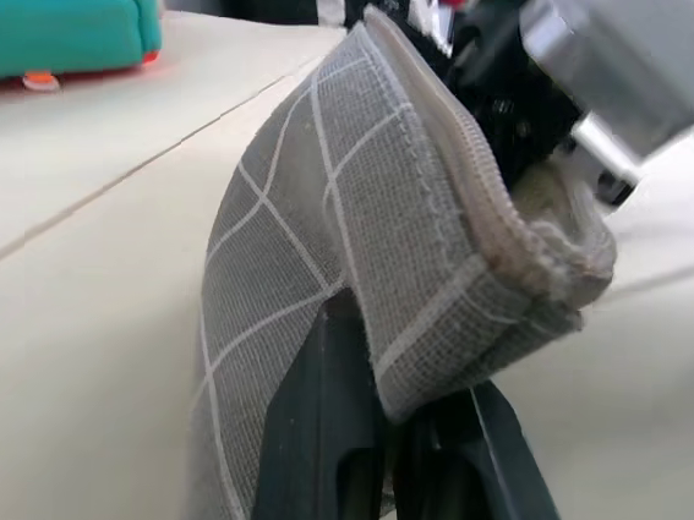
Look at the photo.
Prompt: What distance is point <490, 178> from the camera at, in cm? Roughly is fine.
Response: about 6 cm

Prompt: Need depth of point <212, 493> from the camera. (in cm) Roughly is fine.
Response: about 10 cm

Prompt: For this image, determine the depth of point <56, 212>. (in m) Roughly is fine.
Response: about 0.26 m

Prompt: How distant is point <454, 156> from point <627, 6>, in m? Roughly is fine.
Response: about 0.06 m

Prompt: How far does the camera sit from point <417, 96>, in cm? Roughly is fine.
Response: about 8 cm

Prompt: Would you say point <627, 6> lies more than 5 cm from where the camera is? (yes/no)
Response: yes

